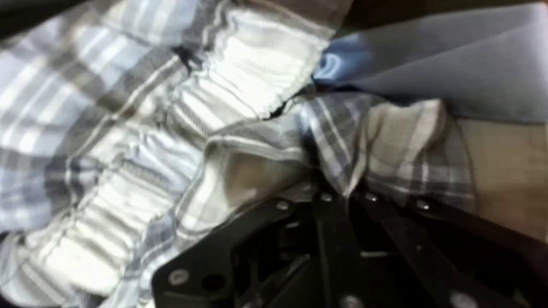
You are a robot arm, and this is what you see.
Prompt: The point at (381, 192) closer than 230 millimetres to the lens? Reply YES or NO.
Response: YES

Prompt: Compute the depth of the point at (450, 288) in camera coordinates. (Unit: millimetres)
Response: approximately 72 millimetres

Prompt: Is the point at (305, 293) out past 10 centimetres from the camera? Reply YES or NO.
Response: NO

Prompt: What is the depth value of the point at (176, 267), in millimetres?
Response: approximately 88 millimetres

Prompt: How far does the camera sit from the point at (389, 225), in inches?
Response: approximately 4.1 inches

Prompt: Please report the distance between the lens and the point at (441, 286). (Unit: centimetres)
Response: approximately 7.3 centimetres

